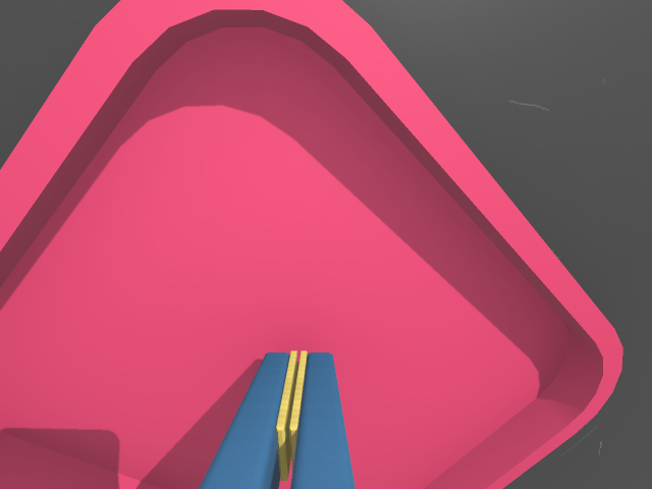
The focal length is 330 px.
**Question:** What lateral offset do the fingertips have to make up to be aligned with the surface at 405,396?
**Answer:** right by 3.3 cm

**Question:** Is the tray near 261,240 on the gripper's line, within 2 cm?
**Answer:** no

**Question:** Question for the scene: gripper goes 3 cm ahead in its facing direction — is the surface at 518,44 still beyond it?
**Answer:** no

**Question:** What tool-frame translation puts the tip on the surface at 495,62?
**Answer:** right by 4.6 cm / up by 7.8 cm / forward by 1.3 cm

